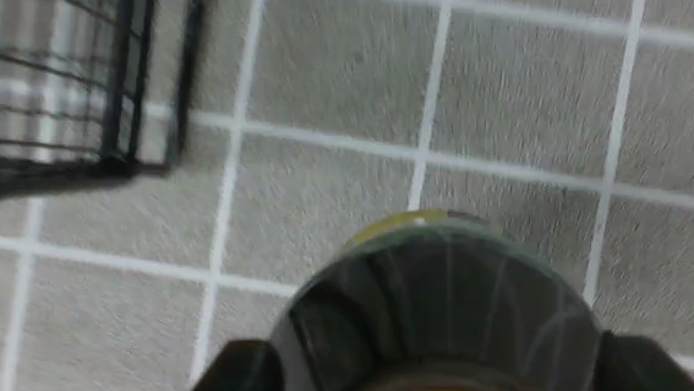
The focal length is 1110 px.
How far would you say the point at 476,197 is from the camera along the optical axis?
0.30 meters

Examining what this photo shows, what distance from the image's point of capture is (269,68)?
0.30m

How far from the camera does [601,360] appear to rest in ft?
0.36

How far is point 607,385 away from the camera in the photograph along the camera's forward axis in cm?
10.7

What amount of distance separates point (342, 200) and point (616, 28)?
0.287 ft

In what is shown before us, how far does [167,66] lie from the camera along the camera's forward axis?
11.90 inches

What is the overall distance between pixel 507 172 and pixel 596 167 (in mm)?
24

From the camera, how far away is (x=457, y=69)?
0.30m

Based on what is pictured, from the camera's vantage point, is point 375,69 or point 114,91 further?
point 375,69

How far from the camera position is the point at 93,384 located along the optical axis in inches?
12.06

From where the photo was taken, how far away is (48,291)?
0.31m

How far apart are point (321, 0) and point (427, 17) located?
0.03 m

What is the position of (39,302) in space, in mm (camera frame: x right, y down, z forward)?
(-83, 29, 307)

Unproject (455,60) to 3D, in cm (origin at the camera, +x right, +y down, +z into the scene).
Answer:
(3.0, -3.7, 29.8)

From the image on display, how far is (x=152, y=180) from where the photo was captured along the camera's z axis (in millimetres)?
304

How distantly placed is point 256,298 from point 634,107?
11.4cm

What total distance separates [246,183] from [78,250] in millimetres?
49

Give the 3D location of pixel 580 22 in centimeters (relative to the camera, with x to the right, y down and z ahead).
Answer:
(6.3, -4.7, 29.6)

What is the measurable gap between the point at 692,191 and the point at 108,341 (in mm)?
162

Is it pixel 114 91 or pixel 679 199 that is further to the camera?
pixel 679 199
